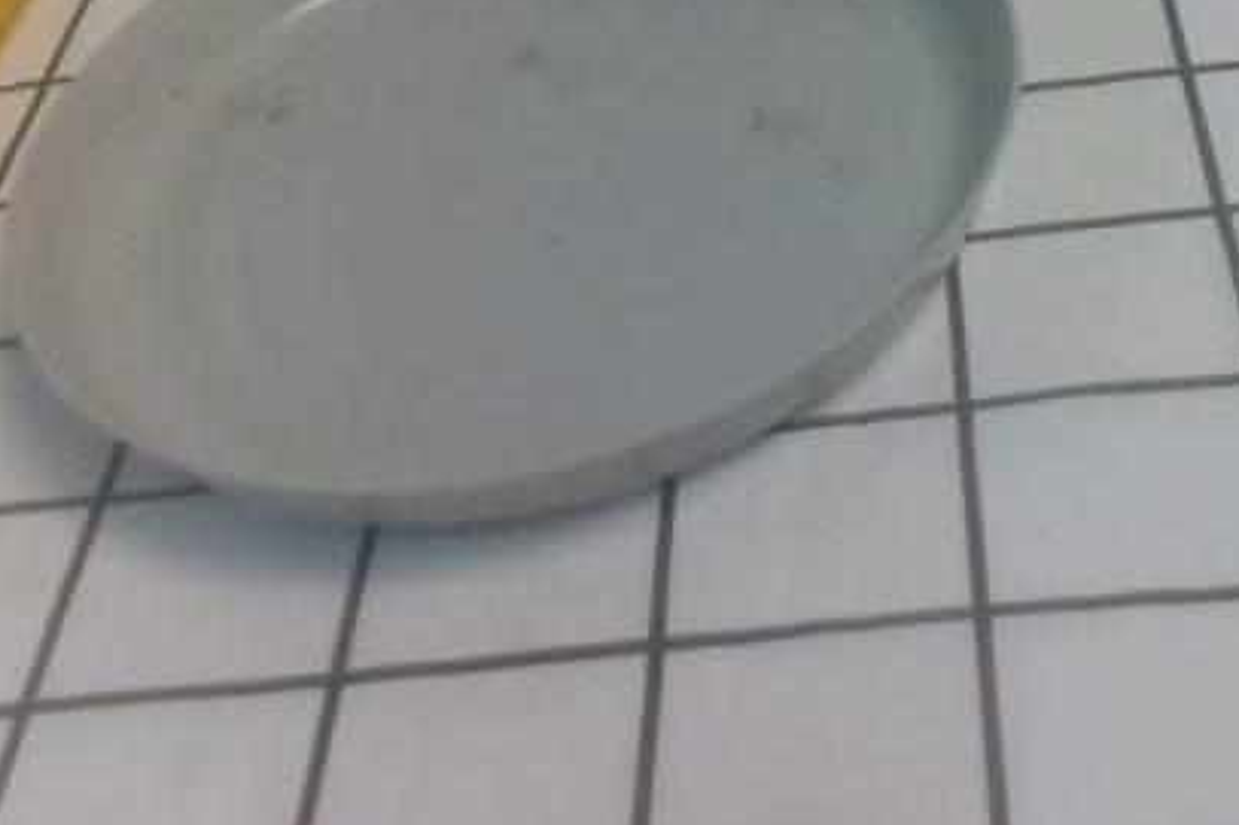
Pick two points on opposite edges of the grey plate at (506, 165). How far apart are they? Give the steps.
True size ≈ 18.8 cm
Opposite edges: (3, 285), (1019, 73)
Size in pixels = sqrt((1019 - 3)^2 + (285 - 73)^2) = 1038 px
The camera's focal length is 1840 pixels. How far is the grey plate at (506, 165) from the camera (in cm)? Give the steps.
Depth = focal length * true size / size in pixels = 1840 * 18.8 / 1038 = 33.3 cm
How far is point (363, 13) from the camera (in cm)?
40.7
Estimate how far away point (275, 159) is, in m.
0.374
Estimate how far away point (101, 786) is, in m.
0.271
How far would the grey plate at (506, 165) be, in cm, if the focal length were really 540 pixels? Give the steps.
Depth = focal length * true size / size in pixels = 540 * 18.8 / 1038 = 9.8 cm
